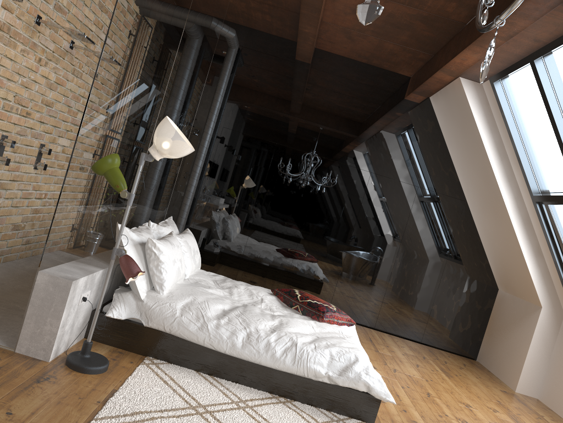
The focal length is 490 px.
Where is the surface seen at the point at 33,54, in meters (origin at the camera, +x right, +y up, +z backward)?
(-2.02, 1.28, -3.98)

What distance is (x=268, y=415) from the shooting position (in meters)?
3.01

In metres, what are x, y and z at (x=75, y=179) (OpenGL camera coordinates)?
(-1.25, 0.19, -2.94)

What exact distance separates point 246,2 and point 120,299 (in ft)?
12.7

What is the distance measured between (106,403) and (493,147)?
4682mm

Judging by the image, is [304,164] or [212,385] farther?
[304,164]

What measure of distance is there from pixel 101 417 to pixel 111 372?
555 millimetres

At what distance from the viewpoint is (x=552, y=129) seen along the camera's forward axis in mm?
4552

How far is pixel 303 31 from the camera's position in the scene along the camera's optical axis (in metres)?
5.36

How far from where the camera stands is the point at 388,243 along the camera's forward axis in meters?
6.55

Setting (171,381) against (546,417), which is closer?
(171,381)

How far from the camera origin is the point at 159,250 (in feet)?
11.4

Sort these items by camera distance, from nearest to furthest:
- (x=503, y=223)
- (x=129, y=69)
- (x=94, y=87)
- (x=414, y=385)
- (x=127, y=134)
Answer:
1. (x=94, y=87)
2. (x=129, y=69)
3. (x=127, y=134)
4. (x=414, y=385)
5. (x=503, y=223)

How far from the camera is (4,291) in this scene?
3.78 meters

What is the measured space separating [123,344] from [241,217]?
334cm

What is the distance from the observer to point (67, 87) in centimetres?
470

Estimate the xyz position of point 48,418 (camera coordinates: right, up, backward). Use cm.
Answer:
(-110, -97, -229)

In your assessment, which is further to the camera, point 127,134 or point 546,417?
point 546,417

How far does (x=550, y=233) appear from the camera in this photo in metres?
5.18

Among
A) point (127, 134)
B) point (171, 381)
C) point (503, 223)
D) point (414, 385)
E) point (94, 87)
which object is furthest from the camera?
point (503, 223)

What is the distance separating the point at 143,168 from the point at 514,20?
125 inches

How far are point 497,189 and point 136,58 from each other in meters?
4.14

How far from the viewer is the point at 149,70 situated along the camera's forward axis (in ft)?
12.0
